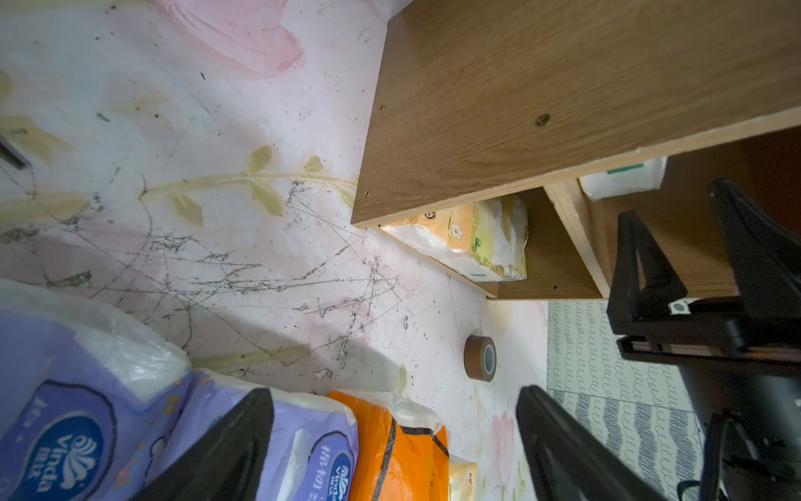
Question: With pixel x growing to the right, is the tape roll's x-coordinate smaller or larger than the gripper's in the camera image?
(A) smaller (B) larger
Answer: B

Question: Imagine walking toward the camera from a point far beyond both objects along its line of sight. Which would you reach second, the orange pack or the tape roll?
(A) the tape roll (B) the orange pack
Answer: B

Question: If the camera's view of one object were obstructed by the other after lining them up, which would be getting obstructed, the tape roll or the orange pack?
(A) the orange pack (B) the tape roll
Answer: B

